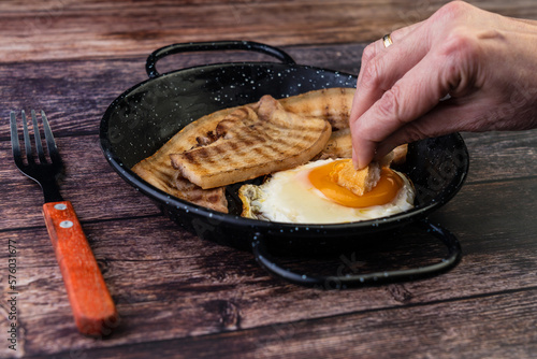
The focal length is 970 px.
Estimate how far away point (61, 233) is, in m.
0.459
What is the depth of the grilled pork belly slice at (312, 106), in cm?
58.4
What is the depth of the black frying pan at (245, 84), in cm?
53.5
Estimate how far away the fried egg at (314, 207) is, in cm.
50.8
